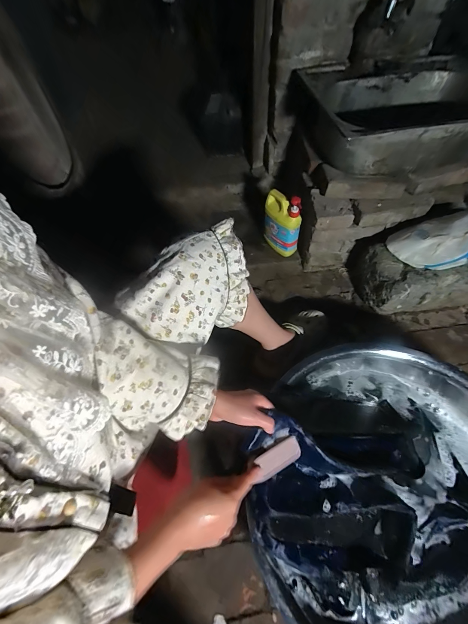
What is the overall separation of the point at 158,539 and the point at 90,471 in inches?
5.62

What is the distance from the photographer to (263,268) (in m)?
1.062

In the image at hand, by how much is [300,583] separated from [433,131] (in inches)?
38.92

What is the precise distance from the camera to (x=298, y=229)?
961 mm

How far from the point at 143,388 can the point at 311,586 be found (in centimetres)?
47.1

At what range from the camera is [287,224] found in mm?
917

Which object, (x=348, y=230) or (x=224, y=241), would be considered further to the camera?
(x=348, y=230)

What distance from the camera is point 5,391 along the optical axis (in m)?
0.214

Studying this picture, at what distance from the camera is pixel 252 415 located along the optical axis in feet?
1.449

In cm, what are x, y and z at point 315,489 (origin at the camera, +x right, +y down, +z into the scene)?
(15.6, 34.0, 53.0)

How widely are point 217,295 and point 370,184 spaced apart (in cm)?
62.7

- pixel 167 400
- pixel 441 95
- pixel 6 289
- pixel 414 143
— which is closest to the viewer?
pixel 6 289

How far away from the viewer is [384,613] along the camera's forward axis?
477 millimetres

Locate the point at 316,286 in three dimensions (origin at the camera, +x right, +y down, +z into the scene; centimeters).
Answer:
(29.5, -9.2, 98.9)

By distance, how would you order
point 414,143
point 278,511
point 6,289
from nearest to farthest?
point 6,289
point 278,511
point 414,143

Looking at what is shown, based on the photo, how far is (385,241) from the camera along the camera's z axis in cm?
83.1

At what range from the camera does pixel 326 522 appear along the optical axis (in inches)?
20.44

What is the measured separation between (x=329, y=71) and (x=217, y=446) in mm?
1133

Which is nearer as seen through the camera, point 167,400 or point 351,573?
point 167,400

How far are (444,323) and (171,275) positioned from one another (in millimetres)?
874

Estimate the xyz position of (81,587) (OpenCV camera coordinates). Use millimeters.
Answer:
(-153, 277, 277)

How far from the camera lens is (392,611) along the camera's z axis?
1.567ft

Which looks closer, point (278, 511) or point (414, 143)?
point (278, 511)
